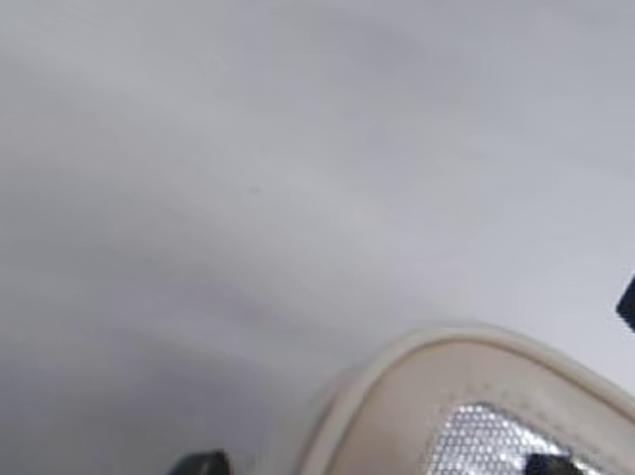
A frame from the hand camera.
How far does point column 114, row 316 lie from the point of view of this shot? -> It's about 29.8 cm away.
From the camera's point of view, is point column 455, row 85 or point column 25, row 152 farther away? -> Point column 455, row 85.
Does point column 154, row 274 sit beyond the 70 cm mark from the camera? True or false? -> false
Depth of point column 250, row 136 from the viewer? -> Around 34.6 cm.
